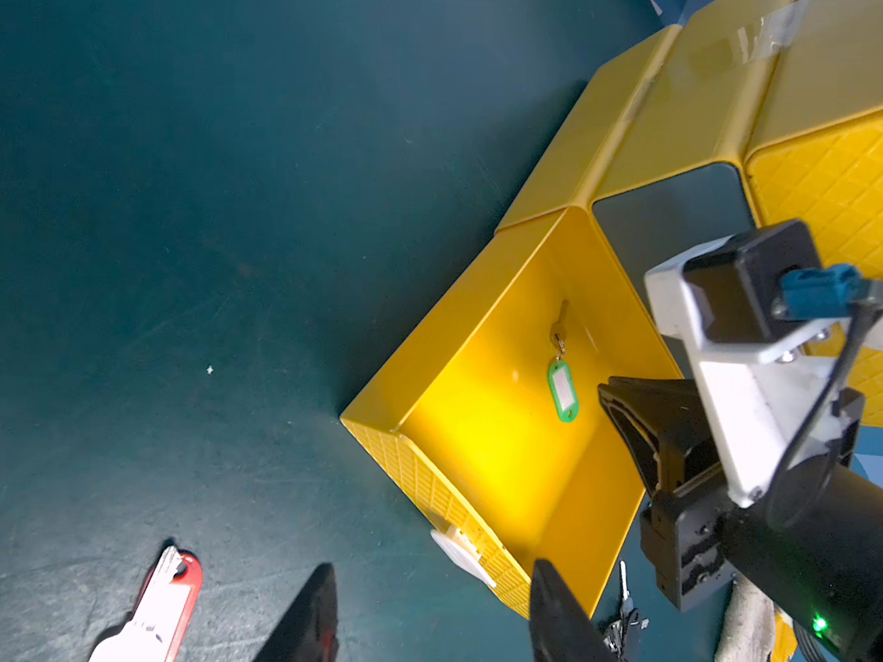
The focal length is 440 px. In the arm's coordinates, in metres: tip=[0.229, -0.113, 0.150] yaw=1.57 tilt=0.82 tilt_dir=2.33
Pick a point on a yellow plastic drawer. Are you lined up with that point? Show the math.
Yellow plastic drawer: pixel (531, 480)
Going straight down, the gripper lands at: (255, 440)
Gap right in the picture: about 0.187 m
Gap up in the picture: about -0.050 m
Picture right, in the arm's axes = (cos(yaw), sin(yaw)) = (cos(1.57), sin(1.57)) = (0.001, 1.000)
Picture up, in the arm's axes = (-sin(yaw), cos(yaw)) = (-1.000, 0.001)
Move = gap right * picture right + gap up * picture up = 0.187 * (0.001, 1.000) + (-0.050) * (-1.000, 0.001) = (0.050, 0.187) m
Target = tip + move = (0.229, -0.113) + (0.050, 0.187) = (0.279, 0.074) m
Distance to move = sqrt(0.050^2 + 0.187^2) = 0.194 m
Lined up (within 0.02 m)? 0.194 >= 0.02, so no
